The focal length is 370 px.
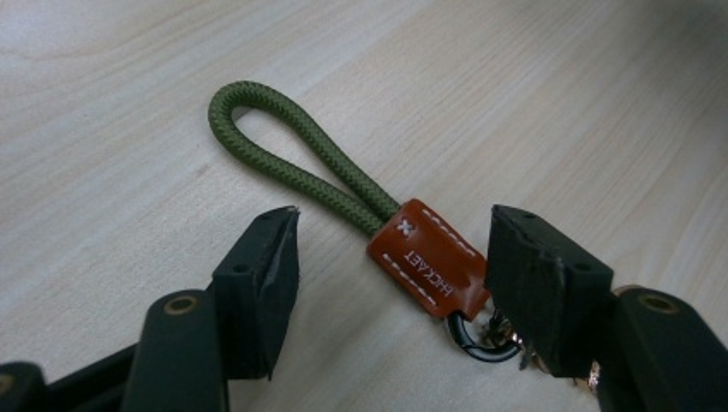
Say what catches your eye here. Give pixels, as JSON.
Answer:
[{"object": "dark ring", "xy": [476, 340]}]

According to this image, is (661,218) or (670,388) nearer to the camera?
(670,388)

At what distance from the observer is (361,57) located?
0.137 m

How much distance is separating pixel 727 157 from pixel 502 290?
0.151 meters

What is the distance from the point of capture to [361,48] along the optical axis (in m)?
0.137

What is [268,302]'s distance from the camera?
2.90 inches

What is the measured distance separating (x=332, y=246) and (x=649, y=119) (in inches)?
5.81

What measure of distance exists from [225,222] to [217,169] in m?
0.017

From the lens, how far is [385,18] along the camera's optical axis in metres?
0.143

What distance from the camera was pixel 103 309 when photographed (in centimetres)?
10.2

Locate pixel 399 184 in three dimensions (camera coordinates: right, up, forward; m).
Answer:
(0.012, 0.007, 0.128)

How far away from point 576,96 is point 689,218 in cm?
6.8

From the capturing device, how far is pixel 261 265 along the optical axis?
7.2 cm

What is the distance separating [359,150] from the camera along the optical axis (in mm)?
128

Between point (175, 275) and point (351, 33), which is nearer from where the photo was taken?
point (175, 275)

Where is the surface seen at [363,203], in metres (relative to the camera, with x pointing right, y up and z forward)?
(0.000, 0.001, 0.121)

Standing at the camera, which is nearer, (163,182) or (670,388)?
(670,388)

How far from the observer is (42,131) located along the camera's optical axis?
10.8 cm
